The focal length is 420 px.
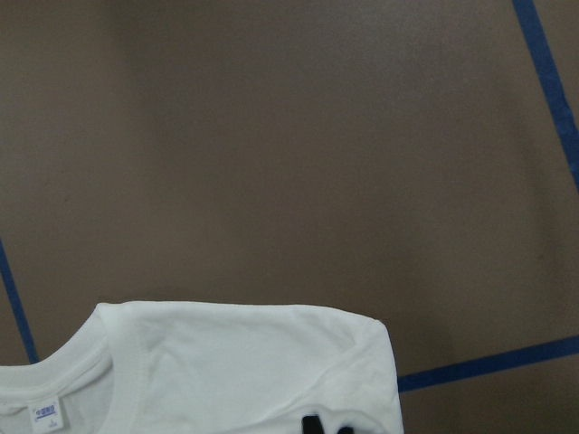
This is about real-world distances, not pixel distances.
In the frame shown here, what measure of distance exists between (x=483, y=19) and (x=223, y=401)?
291 millimetres

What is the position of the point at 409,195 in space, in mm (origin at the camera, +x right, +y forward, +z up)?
(72, 252, 12)

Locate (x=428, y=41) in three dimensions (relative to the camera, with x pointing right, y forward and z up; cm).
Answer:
(8.1, 24.6, 10.3)

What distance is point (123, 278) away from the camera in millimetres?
302

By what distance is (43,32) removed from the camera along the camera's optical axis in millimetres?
311

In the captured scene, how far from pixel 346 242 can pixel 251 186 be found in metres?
0.07

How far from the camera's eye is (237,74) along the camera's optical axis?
0.904ft

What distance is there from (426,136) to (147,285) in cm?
21.2

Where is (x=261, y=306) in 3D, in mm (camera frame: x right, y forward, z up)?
(-19, 277, -61)

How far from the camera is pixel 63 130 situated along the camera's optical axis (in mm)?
309

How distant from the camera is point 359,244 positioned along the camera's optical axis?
260mm

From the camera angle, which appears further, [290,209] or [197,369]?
[197,369]

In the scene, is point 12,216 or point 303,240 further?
point 12,216

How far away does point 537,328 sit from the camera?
0.24 m

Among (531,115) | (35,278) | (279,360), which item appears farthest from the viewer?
(35,278)

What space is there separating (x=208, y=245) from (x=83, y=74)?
0.16 metres

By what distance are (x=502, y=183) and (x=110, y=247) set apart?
10.35 inches

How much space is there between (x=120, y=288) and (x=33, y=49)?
0.19m

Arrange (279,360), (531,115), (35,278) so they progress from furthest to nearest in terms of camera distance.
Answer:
(35,278) → (279,360) → (531,115)

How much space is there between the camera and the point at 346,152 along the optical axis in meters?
0.26

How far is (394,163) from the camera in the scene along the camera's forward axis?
254 mm

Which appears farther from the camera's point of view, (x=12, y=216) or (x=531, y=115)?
(x=12, y=216)

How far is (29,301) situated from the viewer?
323mm
